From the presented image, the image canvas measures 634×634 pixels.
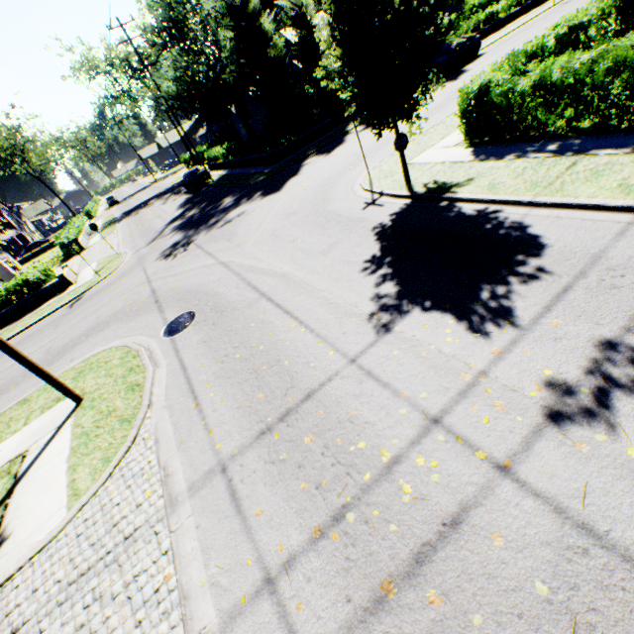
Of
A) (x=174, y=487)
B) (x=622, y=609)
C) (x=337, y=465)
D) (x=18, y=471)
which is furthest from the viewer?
(x=18, y=471)

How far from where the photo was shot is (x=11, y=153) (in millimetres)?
54469

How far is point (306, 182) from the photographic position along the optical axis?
16047 millimetres

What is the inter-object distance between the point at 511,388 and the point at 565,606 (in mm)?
2146

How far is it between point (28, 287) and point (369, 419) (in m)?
23.3

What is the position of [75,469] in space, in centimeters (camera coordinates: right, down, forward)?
(-474, 299, 623)

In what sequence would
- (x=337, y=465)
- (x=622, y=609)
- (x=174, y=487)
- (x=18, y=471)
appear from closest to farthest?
(x=622, y=609), (x=337, y=465), (x=174, y=487), (x=18, y=471)

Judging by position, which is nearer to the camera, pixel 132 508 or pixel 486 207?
pixel 132 508

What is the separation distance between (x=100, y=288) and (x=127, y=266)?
1.97 m

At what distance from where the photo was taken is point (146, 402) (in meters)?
6.98

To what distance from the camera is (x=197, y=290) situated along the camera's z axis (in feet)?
35.9

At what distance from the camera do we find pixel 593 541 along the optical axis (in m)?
2.80

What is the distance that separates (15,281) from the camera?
60.7ft

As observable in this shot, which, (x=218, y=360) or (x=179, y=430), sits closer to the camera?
(x=179, y=430)

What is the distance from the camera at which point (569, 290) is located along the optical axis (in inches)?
193

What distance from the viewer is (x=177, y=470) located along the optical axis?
17.3ft

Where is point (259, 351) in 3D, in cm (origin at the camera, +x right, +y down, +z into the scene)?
(-126, 74, 689)

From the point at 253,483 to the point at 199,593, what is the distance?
50.1 inches

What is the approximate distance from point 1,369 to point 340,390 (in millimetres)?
15506

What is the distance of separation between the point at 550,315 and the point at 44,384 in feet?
43.4

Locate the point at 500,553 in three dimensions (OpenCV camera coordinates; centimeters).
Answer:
(173, 222, 298)

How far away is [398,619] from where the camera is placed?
9.56ft

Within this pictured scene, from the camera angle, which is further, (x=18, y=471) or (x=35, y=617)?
(x=18, y=471)
